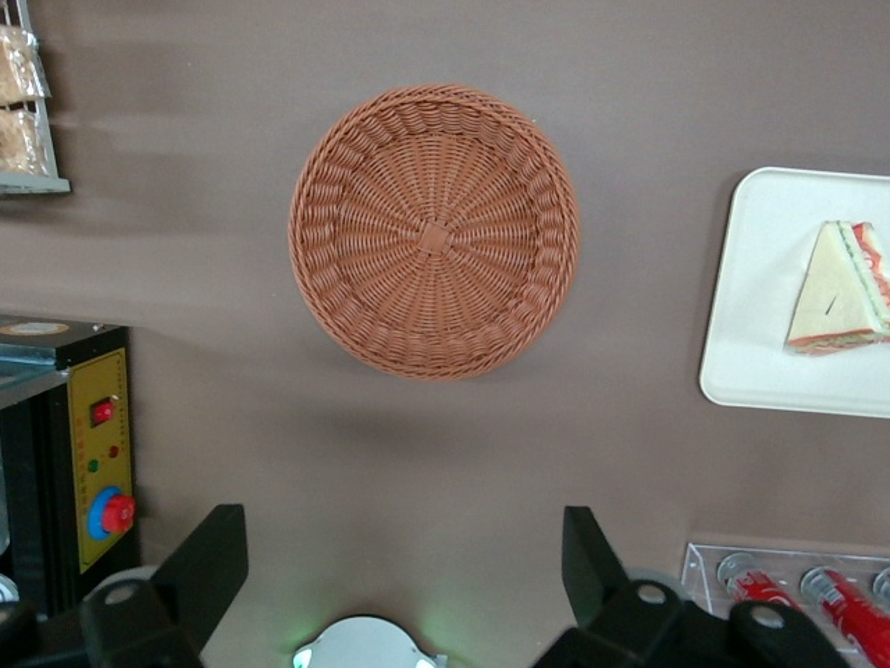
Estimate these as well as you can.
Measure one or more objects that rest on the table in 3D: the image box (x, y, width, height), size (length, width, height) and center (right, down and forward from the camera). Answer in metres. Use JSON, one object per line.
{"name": "round wicker basket", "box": [289, 85, 289, 294], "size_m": [0.283, 0.282, 0.059], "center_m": [-0.011, -0.100, 0.570]}

